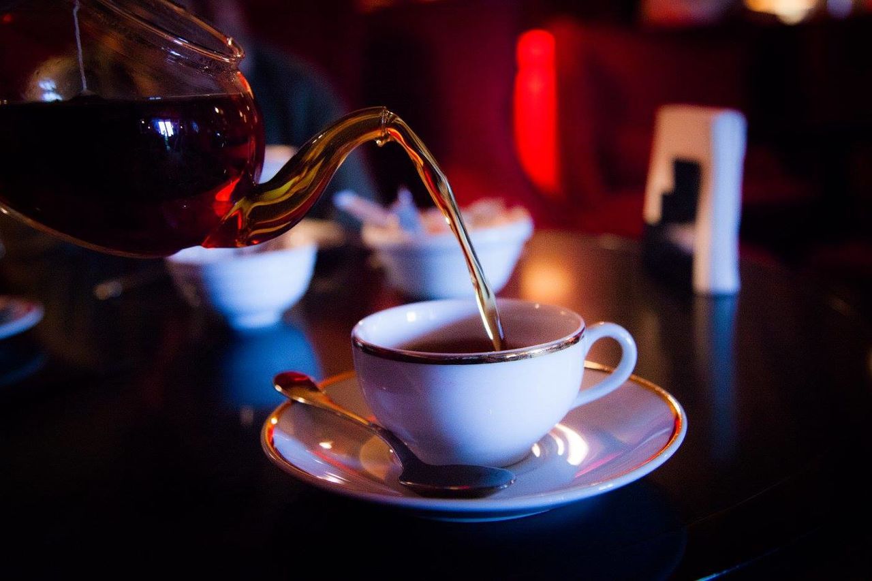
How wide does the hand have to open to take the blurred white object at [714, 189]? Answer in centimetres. 5.7
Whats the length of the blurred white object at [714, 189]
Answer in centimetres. 11.2
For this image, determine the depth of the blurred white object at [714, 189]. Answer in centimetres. 72.8
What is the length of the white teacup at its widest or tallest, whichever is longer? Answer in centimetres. 9.9
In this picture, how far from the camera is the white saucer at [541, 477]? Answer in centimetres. 43.8
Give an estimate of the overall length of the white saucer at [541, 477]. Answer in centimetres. 15.2
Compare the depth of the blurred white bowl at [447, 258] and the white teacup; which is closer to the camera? white teacup
